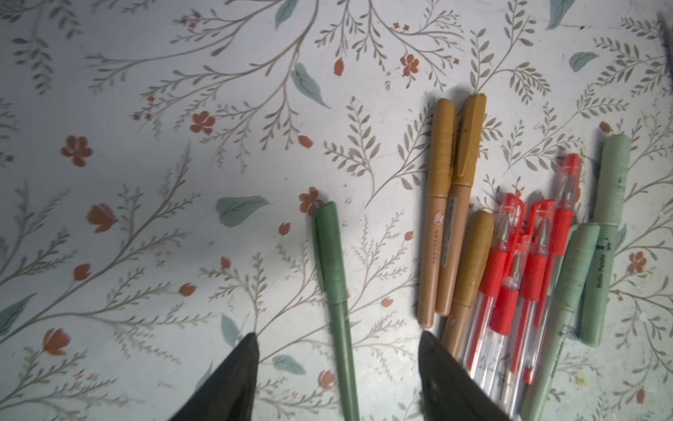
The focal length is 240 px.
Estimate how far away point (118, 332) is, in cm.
14.3
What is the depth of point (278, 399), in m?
0.152
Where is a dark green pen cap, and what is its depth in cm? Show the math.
Position in the image: (326, 218)
Opposite edges: (322, 206), (334, 303)
Apparent span = √((334 - 322)² + (303 - 206)²) = 98 px
Physical span ≈ 5.6 cm
Distance = focal length · physical span / apparent span = 240 · 5.6 / 98 = 13.7 cm
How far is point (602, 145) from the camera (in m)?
0.169
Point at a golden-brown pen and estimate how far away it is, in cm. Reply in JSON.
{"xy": [475, 104], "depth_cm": 14.5}
